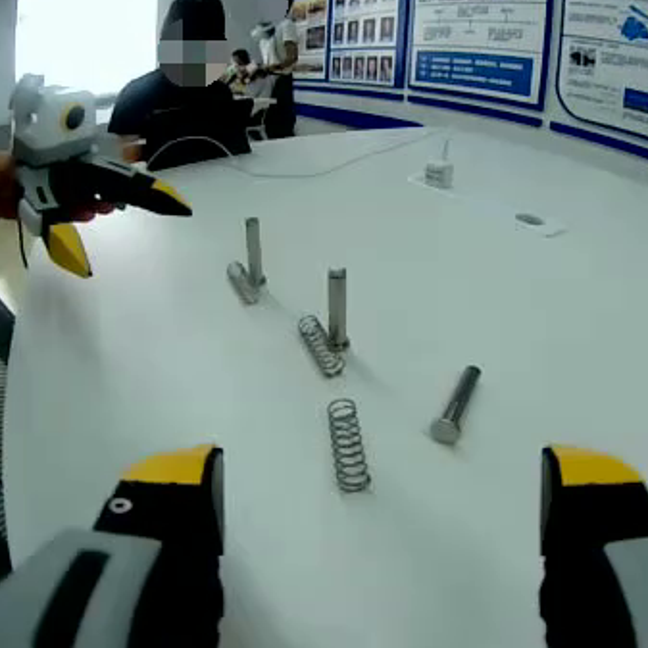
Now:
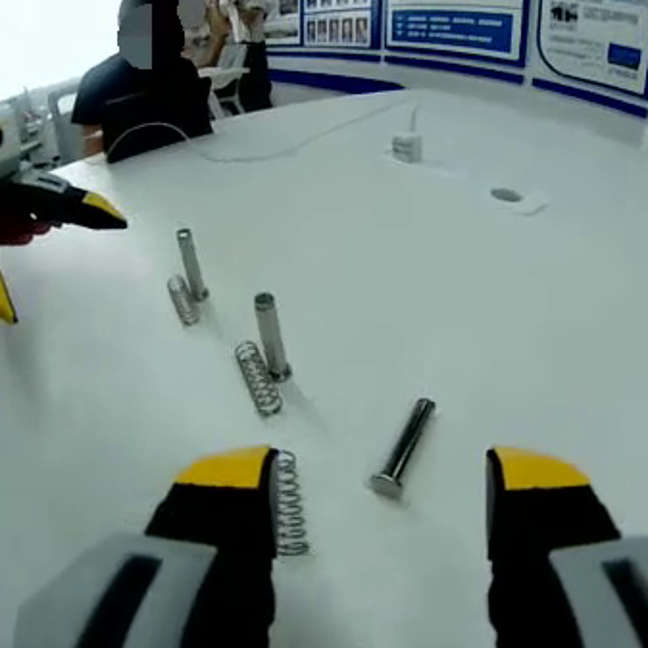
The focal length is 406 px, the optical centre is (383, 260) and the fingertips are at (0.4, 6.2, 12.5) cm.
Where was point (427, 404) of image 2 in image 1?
[474, 371]
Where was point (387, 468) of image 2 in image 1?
[444, 415]
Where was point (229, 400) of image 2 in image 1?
[290, 366]
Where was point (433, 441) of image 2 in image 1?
[479, 402]
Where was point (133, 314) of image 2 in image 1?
[191, 294]
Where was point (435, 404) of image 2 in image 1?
[480, 372]
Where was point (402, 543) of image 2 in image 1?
[457, 481]
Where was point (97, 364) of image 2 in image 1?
[157, 332]
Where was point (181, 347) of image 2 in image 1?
[240, 323]
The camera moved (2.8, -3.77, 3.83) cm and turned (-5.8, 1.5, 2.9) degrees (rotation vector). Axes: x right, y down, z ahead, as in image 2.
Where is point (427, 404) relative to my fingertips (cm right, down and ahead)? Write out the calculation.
In image 1: (474, 371)
Lens distortion: small
With the camera's turn undone = (474, 371) rotated by (5.8, -1.5, -2.9) degrees = (465, 323)
Disparity in y = 323 - 404 = -81 px
Pixels from centre = 323 - 260 = 63 px
Depth = (focal length × move down - pixels from centre × move ahead) / disparity = (406 × (-3.77) - 63 × 3.83) / (-81) = (-1530.62 - 241.29) / (-81) = -1771.91 / (-81) = 21.9 cm
Right of the camera ≈ 2.5 cm
Down from the camera ≈ 8.2 cm
From the fingertips = (right, down, depth) - fingertips = (2.5, 8.2, 21.9) - (0.4, 6.2, 12.5) = (2.1, 2.0, 9.4) cm
Between the fingers? no
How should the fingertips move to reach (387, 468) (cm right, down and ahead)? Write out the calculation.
In image 1: (444, 415)
Lens distortion: too large to triangulate
Depth ≈ 17.3 cm
Right of the camera ≈ 0.2 cm
Down from the camera ≈ 9.7 cm
From the fingertips = (right, down, depth) - fingertips = (0.2, 9.7, 17.3) - (0.4, 6.2, 12.5) = (-0.2, 3.5, 4.8) cm
Between the fingers? no
